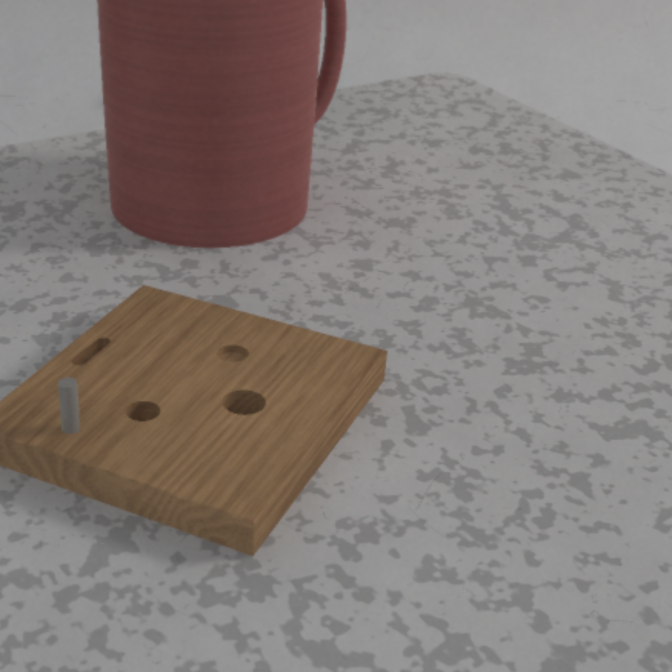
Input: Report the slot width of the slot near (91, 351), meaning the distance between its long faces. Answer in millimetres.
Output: About 5 millimetres.
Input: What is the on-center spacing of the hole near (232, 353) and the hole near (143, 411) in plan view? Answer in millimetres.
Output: About 46 millimetres.
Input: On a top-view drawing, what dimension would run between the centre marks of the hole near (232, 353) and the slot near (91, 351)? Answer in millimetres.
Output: About 50 millimetres.
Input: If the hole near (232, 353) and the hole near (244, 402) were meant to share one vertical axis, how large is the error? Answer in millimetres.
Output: About 30 millimetres.
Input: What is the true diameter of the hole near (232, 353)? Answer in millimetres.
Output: About 11 millimetres.
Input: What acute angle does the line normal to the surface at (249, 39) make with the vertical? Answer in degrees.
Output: About 90 deg.
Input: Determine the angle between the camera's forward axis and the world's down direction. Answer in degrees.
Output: About 59 deg.
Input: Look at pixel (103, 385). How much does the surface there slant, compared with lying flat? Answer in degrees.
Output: About 0 deg.
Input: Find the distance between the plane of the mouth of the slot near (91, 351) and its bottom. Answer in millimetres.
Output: About 5 millimetres.
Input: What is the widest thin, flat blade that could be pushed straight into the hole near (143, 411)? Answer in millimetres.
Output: About 11 millimetres.
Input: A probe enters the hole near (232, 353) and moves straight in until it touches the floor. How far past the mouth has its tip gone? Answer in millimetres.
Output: About 3 millimetres.
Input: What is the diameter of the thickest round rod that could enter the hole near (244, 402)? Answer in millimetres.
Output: About 15 millimetres.
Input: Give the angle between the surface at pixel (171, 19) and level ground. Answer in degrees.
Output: About 90 deg.
